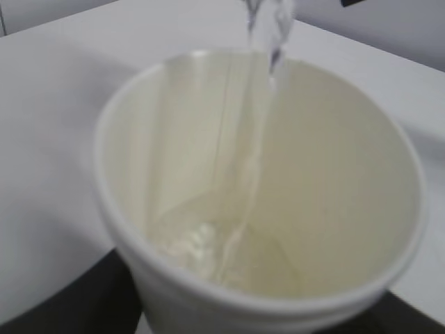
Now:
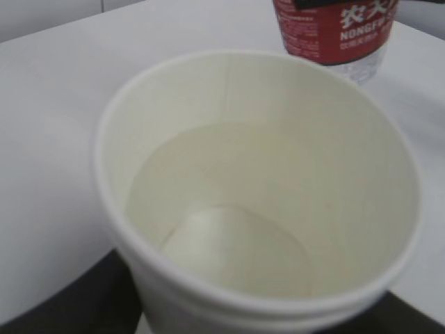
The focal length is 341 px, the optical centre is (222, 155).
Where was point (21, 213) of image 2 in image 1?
out of view
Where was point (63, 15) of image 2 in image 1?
out of view
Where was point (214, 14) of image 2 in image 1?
[132, 31]
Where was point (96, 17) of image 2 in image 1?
out of view
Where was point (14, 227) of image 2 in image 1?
out of view
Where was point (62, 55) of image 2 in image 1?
out of view
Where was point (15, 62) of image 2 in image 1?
out of view
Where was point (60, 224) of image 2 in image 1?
out of view
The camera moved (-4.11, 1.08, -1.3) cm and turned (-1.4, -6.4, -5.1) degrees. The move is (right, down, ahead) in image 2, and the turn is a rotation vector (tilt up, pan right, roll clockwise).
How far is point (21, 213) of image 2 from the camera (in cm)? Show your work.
In image 1: out of view, so can't triangulate
Estimated depth ≈ 20.1 cm
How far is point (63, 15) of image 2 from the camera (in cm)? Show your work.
In image 1: out of view, so can't triangulate
Estimated depth ≈ 38.1 cm
